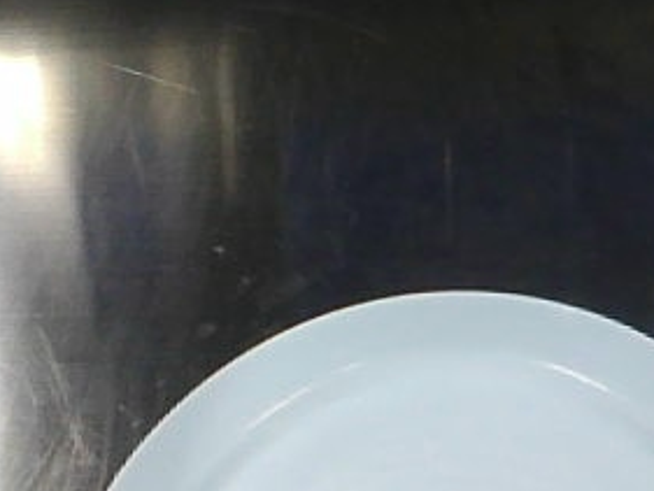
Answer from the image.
quick q: pixel x=359, y=322 farther from cam than pixel x=615, y=45?
A: No B: Yes
A
Depth to the resting plate seen at x=448, y=485, please.
A: 17.2 cm B: 29.8 cm
B
From this vantage point, how far off is pixel x=136, y=457?
A: 16.4 cm B: 30.0 cm
B
Which is closest to the camera between pixel x=50, y=191 and pixel x=517, y=354?
A: pixel x=50, y=191 B: pixel x=517, y=354
B
What's the camera depth reading for pixel x=166, y=457?
A: 12.8 cm B: 30.3 cm C: 19.7 cm
B
